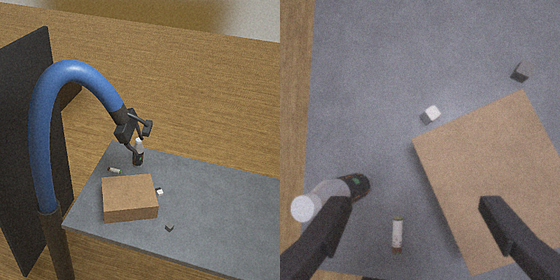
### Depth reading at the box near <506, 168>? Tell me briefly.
Close to 240 mm.

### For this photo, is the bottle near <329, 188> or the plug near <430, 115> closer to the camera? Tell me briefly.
Should be the bottle.

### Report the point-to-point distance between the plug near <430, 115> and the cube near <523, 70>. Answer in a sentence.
I get 174 mm.

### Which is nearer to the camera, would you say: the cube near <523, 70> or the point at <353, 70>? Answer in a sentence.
That would be the cube near <523, 70>.

